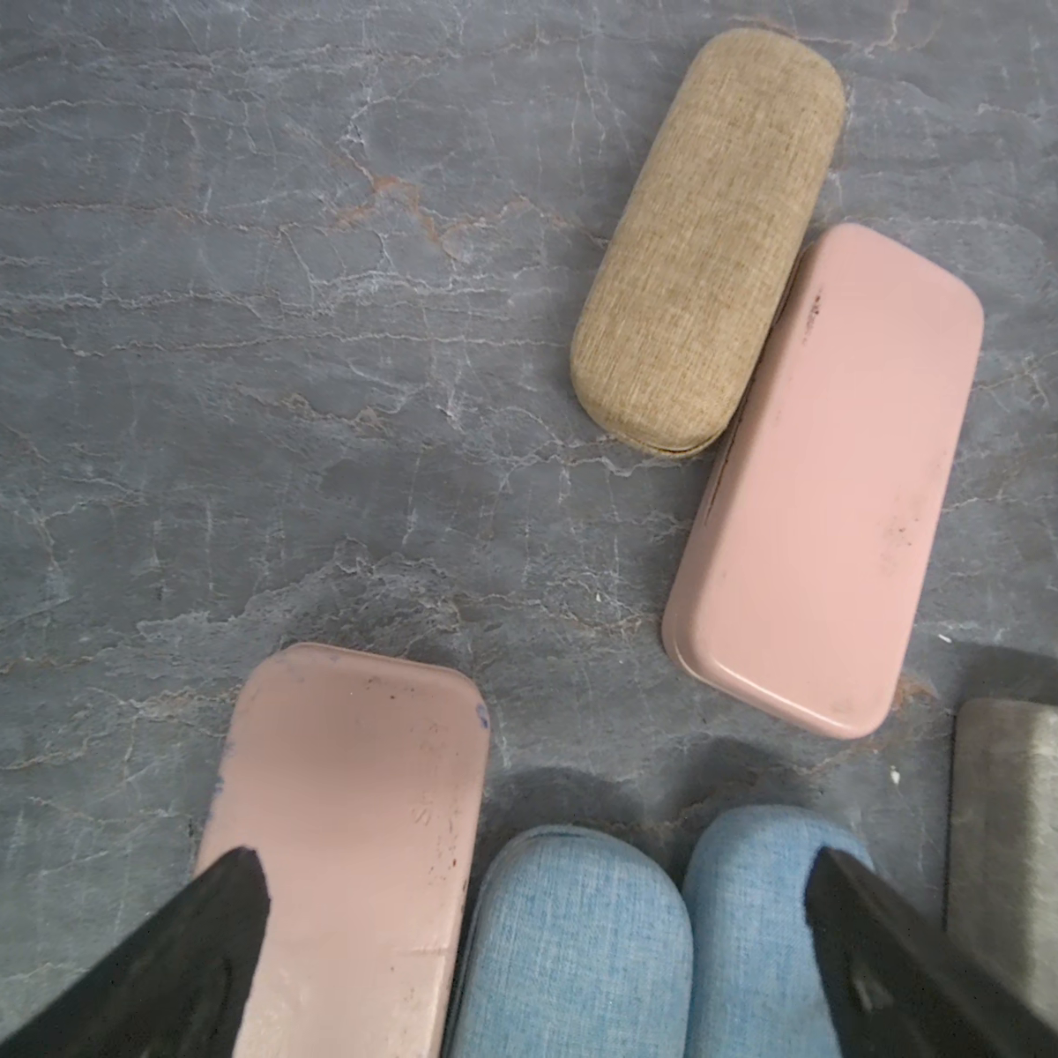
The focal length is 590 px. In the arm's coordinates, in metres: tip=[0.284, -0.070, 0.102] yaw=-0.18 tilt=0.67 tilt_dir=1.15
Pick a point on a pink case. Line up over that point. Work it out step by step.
Pink case: pixel (830, 475)
Where the gripper would land: (492, 776)
Offset right in the picture ≈ 0.108 m
Offset up in the picture ≈ 0.085 m
Picture right, in the arm's axes = (cos(yaw), sin(yaw)) = (cos(-0.18), sin(-0.18)) = (0.984, -0.179)
Picture up, in the arm's axes = (-sin(yaw), cos(yaw)) = (0.179, 0.984)
Move = offset right × picture right + offset up × picture up = 0.108 × (0.984, -0.179) + 0.085 × (0.179, 0.984) = (0.121, 0.064) m
Target = tip + move = (0.284, -0.070) + (0.121, 0.064) = (0.405, -0.006) m
Length of the move = √(0.121² + 0.064²) = 0.137 m
Lined up already (within 0.02 m)? 0.137 ≥ 0.02, so no
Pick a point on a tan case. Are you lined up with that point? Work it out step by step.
Tan case: pixel (707, 240)
Where the gripper would land: (492, 776)
Offset right in the picture ≈ 0.068 m
Offset up in the picture ≈ 0.157 m
Picture right, in the arm's axes = (cos(yaw), sin(yaw)) = (cos(-0.18), sin(-0.18)) = (0.984, -0.179)
Picture up, in the arm's axes = (-sin(yaw), cos(yaw)) = (0.179, 0.984)
Move = offset right × picture right + offset up × picture up = 0.068 × (0.984, -0.179) + 0.157 × (0.179, 0.984) = (0.095, 0.142) m
Target = tip + move = (0.284, -0.070) + (0.095, 0.142) = (0.379, 0.072) m
Length of the move = √(0.095² + 0.142²) = 0.171 m
Lined up (within 0.02 m)? 0.171 ≥ 0.02, so no
